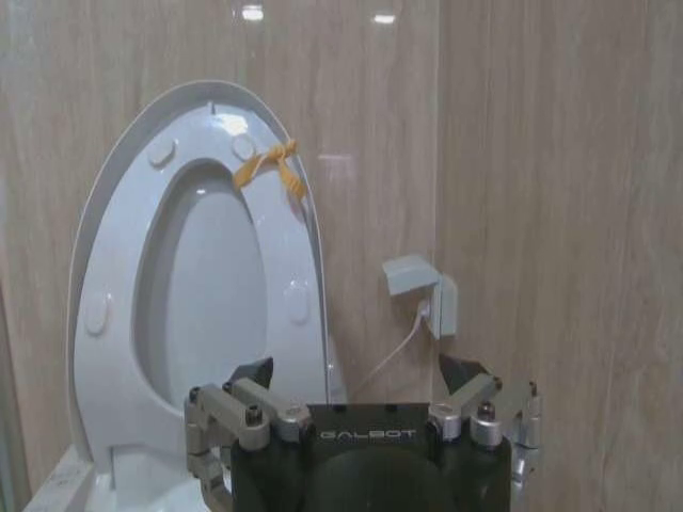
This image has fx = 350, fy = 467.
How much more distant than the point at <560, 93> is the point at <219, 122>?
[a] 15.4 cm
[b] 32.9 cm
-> a
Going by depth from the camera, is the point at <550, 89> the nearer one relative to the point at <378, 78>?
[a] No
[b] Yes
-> b
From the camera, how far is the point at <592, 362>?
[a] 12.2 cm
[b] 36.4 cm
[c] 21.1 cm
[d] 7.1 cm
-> b
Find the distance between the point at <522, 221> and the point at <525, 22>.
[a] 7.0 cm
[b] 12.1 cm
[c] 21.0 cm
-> c
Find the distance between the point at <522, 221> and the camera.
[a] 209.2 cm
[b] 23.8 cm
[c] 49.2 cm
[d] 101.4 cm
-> c
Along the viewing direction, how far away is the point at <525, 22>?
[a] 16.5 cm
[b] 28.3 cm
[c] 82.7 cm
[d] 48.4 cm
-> d
